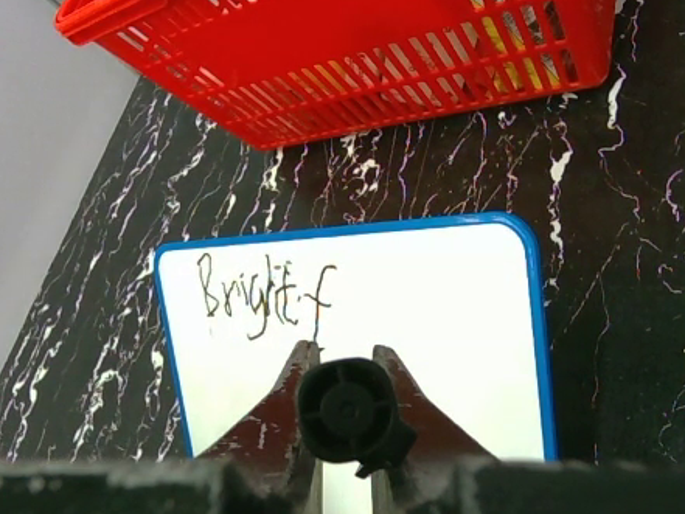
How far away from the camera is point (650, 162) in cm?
42.5

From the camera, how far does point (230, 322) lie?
0.419 m

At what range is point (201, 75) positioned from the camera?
570mm

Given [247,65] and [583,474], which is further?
[247,65]

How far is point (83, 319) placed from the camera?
2.488ft

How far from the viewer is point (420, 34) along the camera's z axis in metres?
0.457

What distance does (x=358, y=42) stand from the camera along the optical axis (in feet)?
1.579

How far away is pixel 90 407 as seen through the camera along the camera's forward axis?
2.177 feet

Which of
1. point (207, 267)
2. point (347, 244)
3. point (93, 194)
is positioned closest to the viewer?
point (347, 244)

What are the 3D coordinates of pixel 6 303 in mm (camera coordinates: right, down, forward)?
(-468, 65, 855)

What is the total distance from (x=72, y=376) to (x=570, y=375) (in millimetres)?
570

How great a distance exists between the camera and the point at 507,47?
1.470 ft

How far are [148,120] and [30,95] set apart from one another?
0.551 feet

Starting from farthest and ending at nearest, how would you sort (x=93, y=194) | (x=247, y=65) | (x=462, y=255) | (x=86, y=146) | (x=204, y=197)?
(x=86, y=146)
(x=93, y=194)
(x=204, y=197)
(x=247, y=65)
(x=462, y=255)

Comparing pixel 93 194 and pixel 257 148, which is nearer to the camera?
pixel 257 148

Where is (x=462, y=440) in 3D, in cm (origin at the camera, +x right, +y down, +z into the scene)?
(1.8, 2.7, 8.8)

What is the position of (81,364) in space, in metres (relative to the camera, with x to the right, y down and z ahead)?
(-0.305, 0.126, 0.714)

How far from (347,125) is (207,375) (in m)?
0.283

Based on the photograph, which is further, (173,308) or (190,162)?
(190,162)

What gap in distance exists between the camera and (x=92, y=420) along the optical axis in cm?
65.1

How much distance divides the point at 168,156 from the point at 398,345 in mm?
578

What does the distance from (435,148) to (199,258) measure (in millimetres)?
243

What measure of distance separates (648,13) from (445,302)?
332mm
